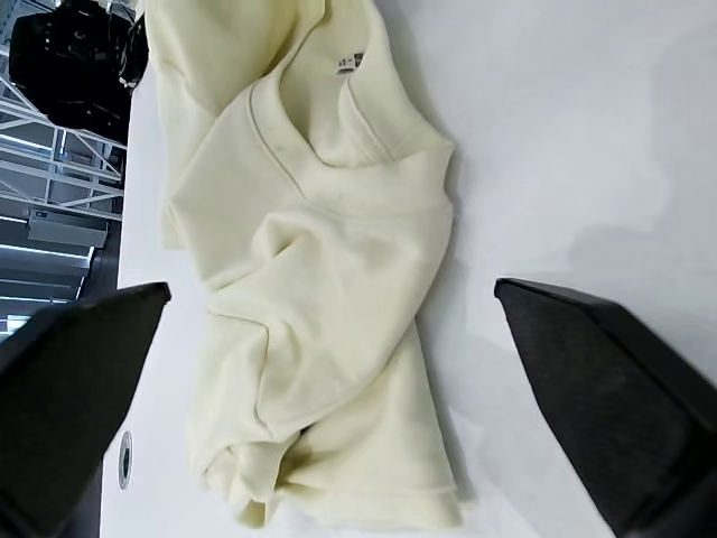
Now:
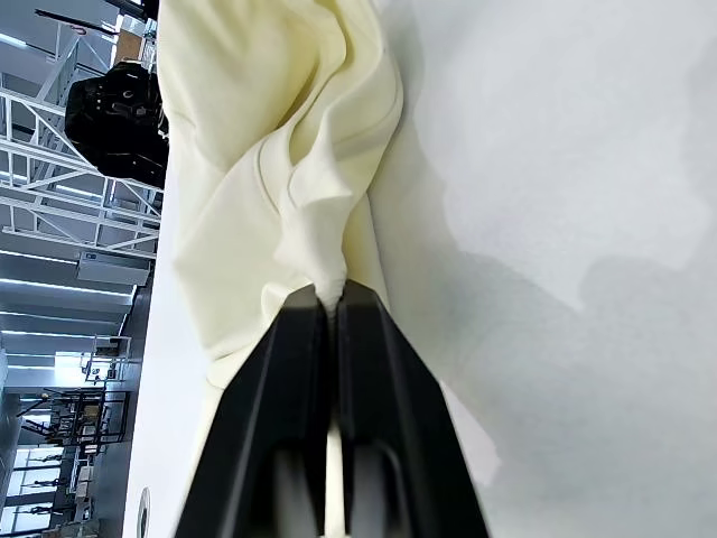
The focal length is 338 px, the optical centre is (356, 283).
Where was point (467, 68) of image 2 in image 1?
[437, 40]
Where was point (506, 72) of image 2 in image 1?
[468, 46]
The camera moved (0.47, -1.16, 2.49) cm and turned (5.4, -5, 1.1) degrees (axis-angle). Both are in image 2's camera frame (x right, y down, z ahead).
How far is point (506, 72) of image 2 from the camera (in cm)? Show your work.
Same point in image 1: (468, 46)
Lens distortion: small
Without the rotation = (468, 46) rotated by (-5.4, 5, -1.1) degrees = (490, 82)
Shift in x = 490 − 506 = -16 px
Pixels from centre = 490 − 356 = 134 px
Depth = (focal length × move right − pixels from centre × move ahead) / shift = (338 × 0.47 − 134 × 2.49) / (-16) = (158.86 − 333.66) / (-16) = -174.8 / (-16) = 10.9 cm
